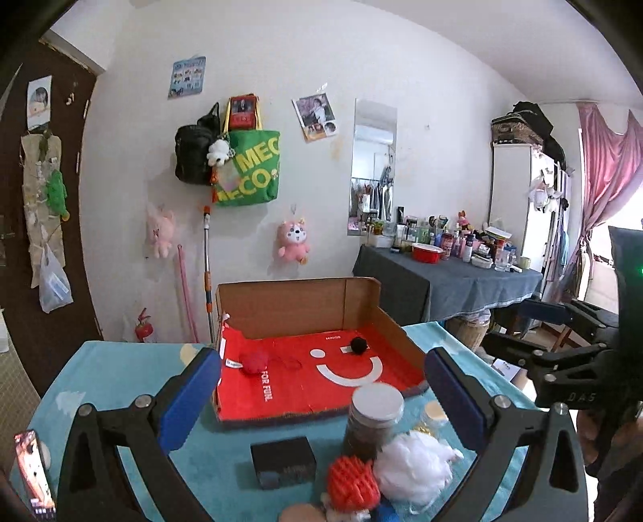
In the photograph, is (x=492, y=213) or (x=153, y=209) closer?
(x=153, y=209)

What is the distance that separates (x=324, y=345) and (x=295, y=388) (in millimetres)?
157

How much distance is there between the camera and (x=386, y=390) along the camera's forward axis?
0.251 metres

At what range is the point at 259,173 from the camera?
3.444 ft

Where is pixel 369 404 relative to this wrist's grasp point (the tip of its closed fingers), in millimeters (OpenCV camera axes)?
(50, 97, 101)

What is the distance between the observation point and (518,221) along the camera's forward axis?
1.432 metres

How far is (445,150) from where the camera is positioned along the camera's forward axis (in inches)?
57.77

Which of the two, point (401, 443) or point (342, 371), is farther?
point (342, 371)

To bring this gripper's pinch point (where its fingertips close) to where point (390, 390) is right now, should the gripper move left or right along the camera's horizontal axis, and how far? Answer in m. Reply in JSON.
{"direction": "right", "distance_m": 0.077}

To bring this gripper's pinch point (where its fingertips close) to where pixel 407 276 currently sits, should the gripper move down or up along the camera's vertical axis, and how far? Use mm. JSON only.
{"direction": "up", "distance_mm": 45}

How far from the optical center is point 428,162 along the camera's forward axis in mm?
1464

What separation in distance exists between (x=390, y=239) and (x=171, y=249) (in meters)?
1.308

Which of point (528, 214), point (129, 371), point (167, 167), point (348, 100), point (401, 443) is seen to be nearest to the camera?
point (401, 443)

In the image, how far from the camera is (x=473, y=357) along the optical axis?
1.602 feet

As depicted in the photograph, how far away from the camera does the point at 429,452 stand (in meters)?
0.204

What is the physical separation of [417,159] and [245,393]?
65.26 inches

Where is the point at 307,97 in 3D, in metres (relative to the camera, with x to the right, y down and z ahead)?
(-0.084, -1.045, 1.140)

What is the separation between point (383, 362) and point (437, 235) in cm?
119.0

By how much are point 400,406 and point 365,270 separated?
1250mm

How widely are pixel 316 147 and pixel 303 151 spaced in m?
0.077

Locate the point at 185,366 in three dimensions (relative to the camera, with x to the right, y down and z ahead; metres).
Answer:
(-0.280, 0.178, 0.425)

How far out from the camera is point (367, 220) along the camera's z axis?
1490 mm

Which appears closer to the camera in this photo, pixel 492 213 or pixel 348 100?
pixel 348 100

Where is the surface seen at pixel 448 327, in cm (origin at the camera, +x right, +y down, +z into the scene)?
(83.8, 31.9, 145.9)

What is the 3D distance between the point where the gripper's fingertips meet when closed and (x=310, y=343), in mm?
432

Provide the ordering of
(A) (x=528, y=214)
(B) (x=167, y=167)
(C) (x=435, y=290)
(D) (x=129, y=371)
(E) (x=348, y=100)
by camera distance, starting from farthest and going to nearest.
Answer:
(A) (x=528, y=214) > (E) (x=348, y=100) > (B) (x=167, y=167) > (C) (x=435, y=290) > (D) (x=129, y=371)

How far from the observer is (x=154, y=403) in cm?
6.2
